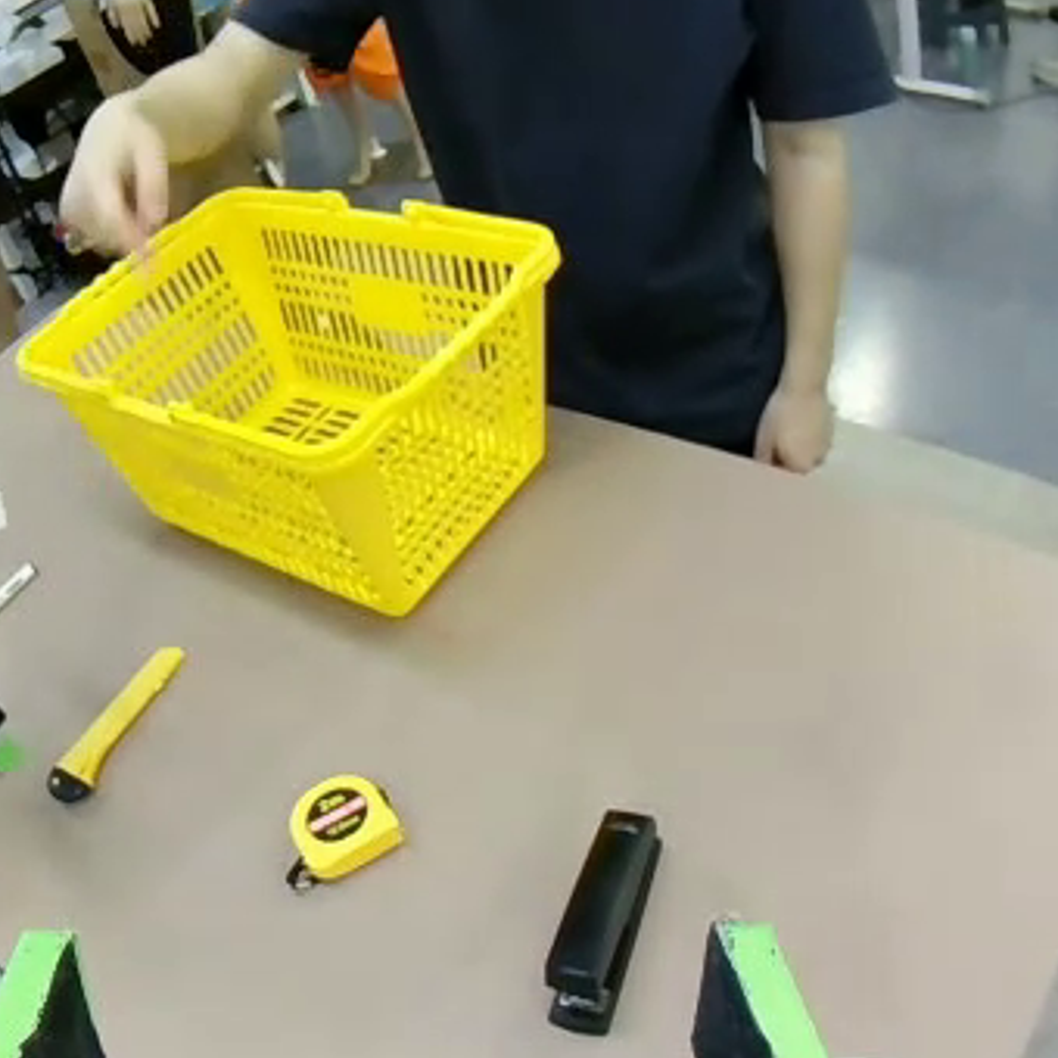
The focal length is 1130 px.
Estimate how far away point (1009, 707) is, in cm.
60.8
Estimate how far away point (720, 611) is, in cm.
71.9
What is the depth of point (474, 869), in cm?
64.4
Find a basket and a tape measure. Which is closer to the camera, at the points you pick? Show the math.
Basket: pixel (312, 384), depth ≈ 99.4 cm
Tape measure: pixel (340, 823), depth ≈ 66.9 cm
Comparison: 66.9 < 99.4
Closer: tape measure
